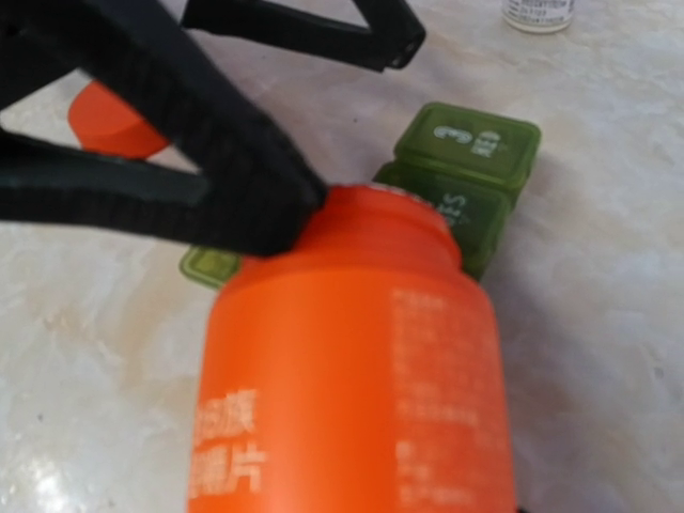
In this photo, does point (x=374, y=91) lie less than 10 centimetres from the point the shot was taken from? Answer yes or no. No
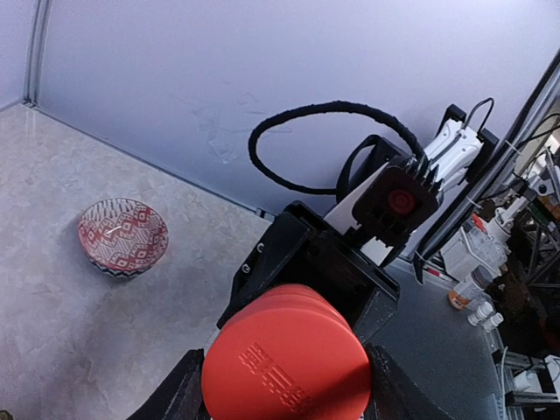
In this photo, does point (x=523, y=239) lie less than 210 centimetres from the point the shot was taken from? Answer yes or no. No
